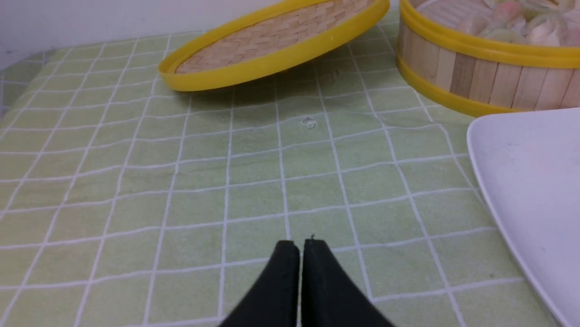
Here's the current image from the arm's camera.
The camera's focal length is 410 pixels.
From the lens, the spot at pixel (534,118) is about 33.5 centimeters away.
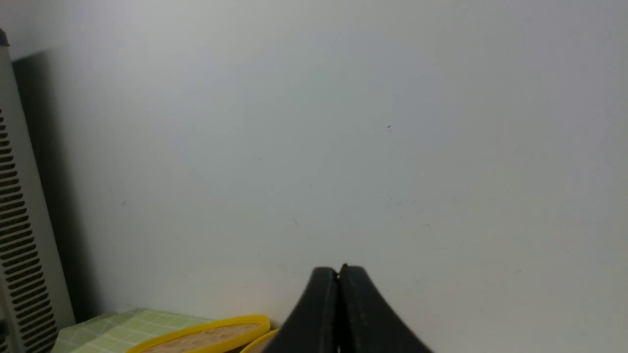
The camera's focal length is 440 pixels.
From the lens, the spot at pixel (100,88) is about 99.8 centimeters away.
